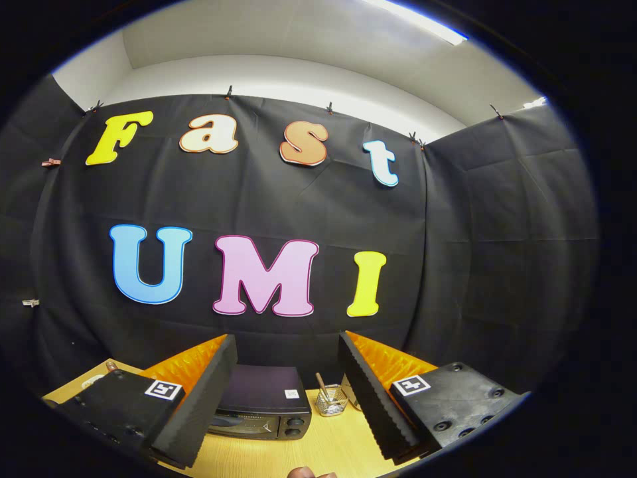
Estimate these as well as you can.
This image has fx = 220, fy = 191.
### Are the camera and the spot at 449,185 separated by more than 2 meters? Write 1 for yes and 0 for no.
0

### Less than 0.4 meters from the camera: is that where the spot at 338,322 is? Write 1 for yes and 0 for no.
0

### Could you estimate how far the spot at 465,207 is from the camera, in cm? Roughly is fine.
approx. 86 centimeters

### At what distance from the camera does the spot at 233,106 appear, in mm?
approx. 742 millimeters

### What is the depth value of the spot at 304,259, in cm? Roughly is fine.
approx. 75 centimeters

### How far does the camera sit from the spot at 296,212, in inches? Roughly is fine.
approx. 30 inches

